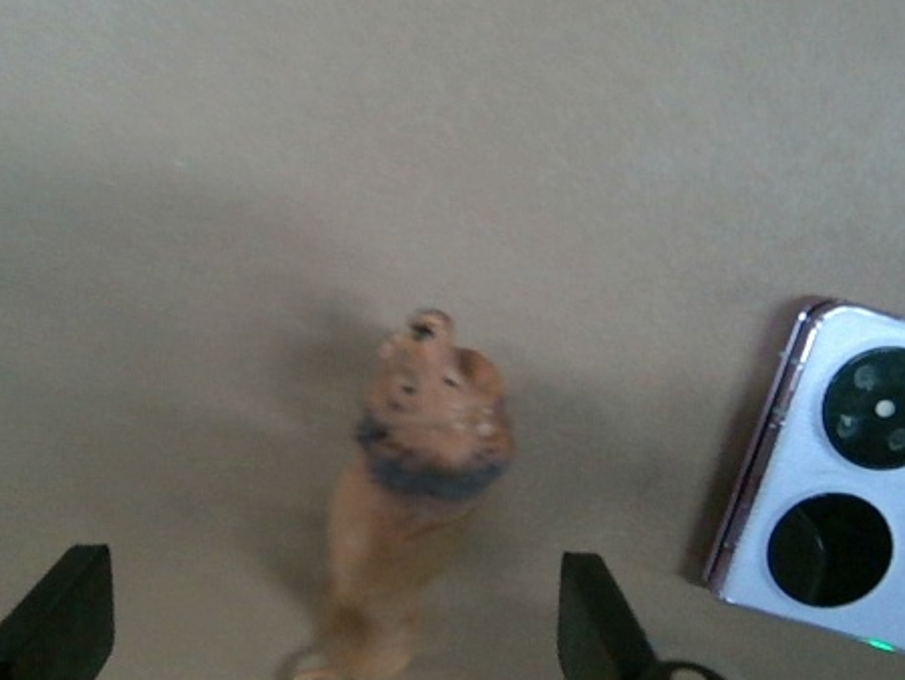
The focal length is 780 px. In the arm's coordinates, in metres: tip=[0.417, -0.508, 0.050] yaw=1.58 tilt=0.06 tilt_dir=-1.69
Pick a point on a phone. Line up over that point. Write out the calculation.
Phone: pixel (873, 520)
Where the gripper would land: (344, 577)
Offset right in the image ≈ 0.134 m
Offset up in the image ≈ 0.003 m
Image right, in the arm's axes = (cos(yaw), sin(yaw)) = (cos(1.58), sin(1.58)) = (-0.009, 1.000)
Image up, in the arm's axes = (-sin(yaw), cos(yaw)) = (-1.000, -0.009)
Move = offset right × image right + offset up × image up = 0.134 × (-0.009, 1.000) + 0.003 × (-1.000, -0.009) = (-0.004, 0.134) m
Target = tip + move = (0.417, -0.508) + (-0.004, 0.134) = (0.413, -0.374) m
Distance to move = √((-0.004)² + 0.134²) = 0.134 m
Lined up before moving (within 0.02 m)? 0.134 ≥ 0.02, so no
